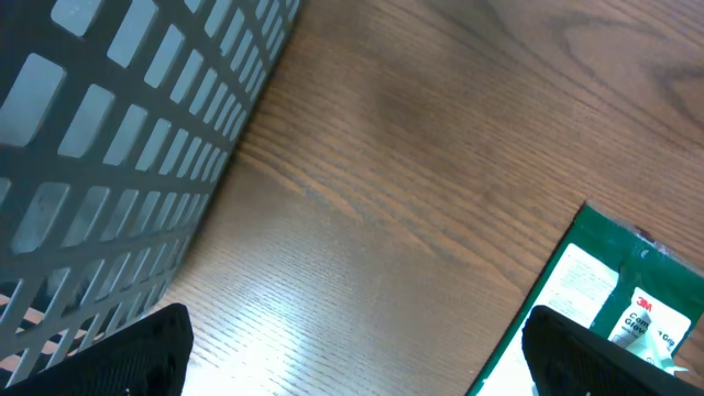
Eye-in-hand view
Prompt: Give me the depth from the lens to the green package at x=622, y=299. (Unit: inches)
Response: 12.6 inches

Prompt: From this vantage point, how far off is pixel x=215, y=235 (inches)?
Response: 13.1 inches

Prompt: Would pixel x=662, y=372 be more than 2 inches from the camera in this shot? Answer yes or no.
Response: yes

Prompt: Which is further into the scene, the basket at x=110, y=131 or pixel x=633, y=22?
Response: pixel x=633, y=22

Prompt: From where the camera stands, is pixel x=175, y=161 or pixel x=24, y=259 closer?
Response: pixel x=24, y=259

